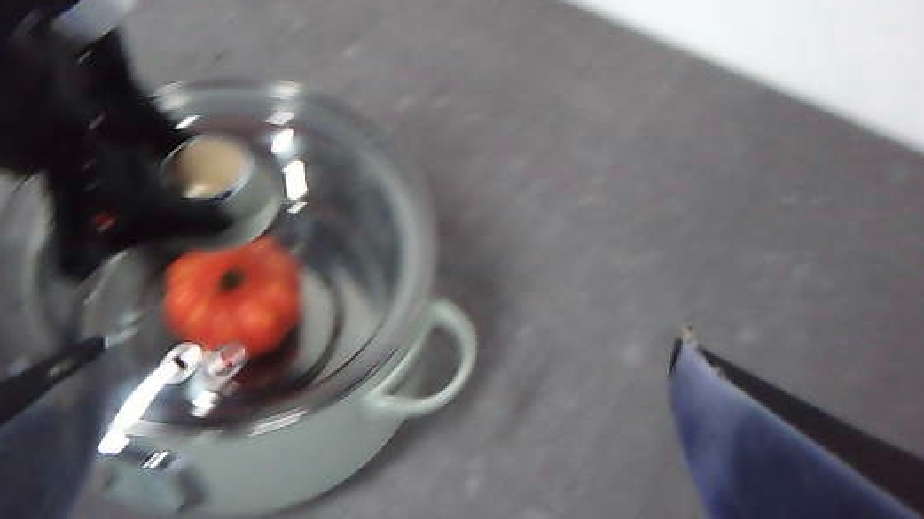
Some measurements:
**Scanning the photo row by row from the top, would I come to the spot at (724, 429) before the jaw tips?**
no

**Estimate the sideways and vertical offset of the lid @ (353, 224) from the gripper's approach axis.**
left by 2.6 cm, down by 13.3 cm

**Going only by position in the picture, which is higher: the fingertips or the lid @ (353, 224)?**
the lid @ (353, 224)

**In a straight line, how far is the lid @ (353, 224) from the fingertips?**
roughly 40.2 cm

